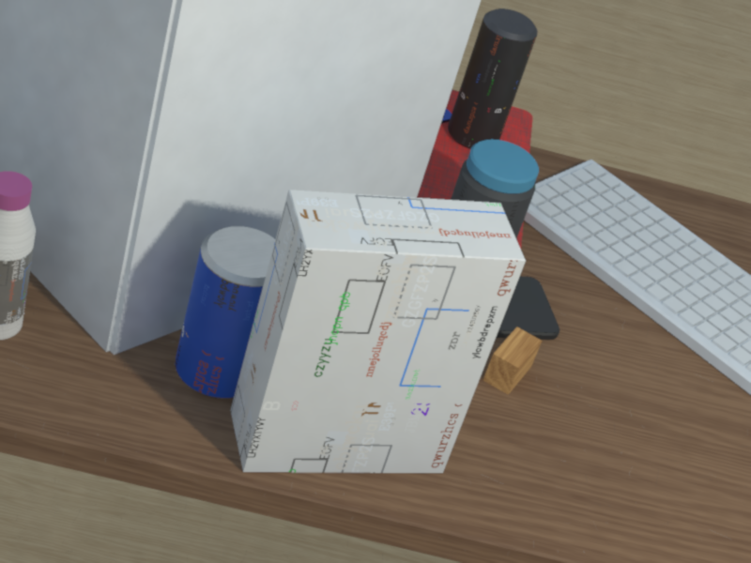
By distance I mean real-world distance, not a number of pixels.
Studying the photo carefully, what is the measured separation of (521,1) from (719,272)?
2.32 meters

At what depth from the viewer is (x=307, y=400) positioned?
1139 mm

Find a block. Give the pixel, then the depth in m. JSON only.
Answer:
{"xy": [512, 360], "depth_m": 1.300}

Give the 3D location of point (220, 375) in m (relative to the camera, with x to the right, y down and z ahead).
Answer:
(-0.116, 0.070, 1.207)

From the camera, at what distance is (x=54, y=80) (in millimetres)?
1177

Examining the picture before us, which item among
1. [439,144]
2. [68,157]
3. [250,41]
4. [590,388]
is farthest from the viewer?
[439,144]

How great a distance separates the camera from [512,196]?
4.562 feet

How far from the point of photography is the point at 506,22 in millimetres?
1510

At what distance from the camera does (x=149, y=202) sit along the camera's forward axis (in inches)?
45.28

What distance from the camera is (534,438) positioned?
1280 mm

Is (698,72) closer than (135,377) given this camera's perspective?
No

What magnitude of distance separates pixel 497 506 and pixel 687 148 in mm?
2296

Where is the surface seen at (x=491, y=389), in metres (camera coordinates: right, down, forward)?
(0.094, 0.088, 1.313)

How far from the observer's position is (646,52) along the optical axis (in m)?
3.68

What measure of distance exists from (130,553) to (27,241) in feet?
3.66

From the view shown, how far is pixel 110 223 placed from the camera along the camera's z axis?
3.868 feet

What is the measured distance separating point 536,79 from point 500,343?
216.9cm

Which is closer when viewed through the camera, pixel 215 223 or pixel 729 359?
pixel 215 223
